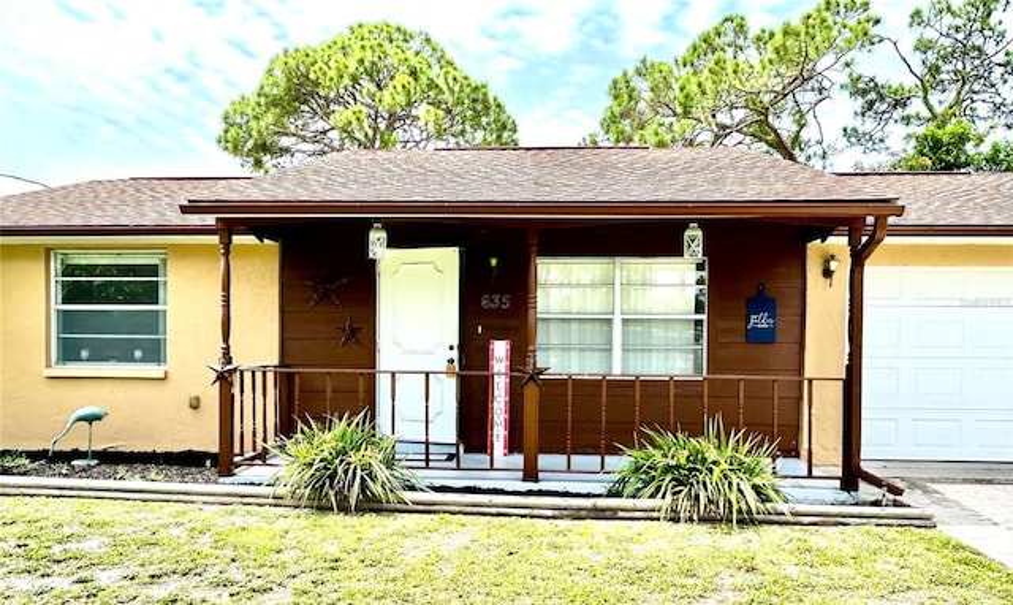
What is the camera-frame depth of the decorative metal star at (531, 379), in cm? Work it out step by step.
Edge pixels: (512, 369), (547, 369)
Actual span across the line of sight: about 29.5 cm
Span in the image = 547 - 512 = 35 px
Focal length: about 620 px
Depth = focal length * actual span / span in the image = 620 * 29.5 / 35 = 522.6 cm
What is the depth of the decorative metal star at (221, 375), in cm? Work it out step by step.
Edge pixels: (206, 367), (237, 367)
Actual span across the line of sight: about 26.7 cm
Span in the image = 237 - 206 = 31 px
Depth = focal length * actual span / span in the image = 620 * 26.7 / 31 = 534.0 cm
